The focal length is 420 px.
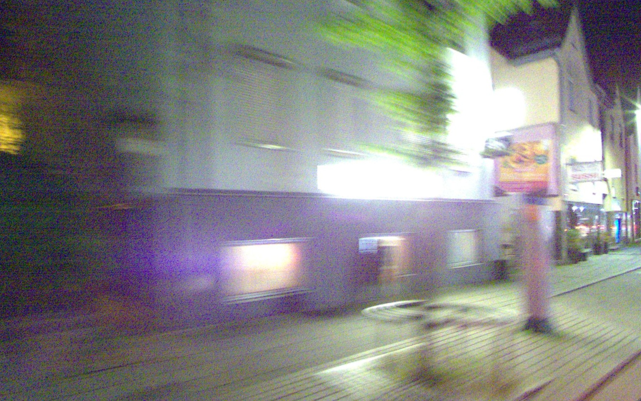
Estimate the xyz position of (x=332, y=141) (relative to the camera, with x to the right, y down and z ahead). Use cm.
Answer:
(19, -100, 746)

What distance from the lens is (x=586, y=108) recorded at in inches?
739

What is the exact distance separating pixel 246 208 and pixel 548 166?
13686 millimetres

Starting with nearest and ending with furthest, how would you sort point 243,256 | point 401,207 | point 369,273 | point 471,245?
point 243,256
point 369,273
point 401,207
point 471,245

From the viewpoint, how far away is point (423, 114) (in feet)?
12.7

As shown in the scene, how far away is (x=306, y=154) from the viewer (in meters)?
7.10

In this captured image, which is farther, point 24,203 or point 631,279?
point 631,279

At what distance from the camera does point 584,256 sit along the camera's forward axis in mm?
16526

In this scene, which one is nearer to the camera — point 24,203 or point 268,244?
point 24,203

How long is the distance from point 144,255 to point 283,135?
2.77 metres

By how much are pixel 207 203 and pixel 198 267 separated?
0.85 m

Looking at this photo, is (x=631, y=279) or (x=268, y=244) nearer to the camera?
(x=268, y=244)

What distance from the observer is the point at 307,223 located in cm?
679

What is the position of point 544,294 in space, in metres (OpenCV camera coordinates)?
(4.44, 1.81, 8.57)

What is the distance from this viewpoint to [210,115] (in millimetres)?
5896

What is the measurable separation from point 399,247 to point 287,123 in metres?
3.69

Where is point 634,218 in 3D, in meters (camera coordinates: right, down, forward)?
(19.51, 1.10, 27.39)

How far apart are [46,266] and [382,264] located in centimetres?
509

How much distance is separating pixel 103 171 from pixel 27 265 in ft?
10.2

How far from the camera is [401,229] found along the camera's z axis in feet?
27.8

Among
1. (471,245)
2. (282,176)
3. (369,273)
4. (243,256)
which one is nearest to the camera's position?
(243,256)

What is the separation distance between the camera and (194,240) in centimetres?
543

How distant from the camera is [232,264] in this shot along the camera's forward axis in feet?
19.1
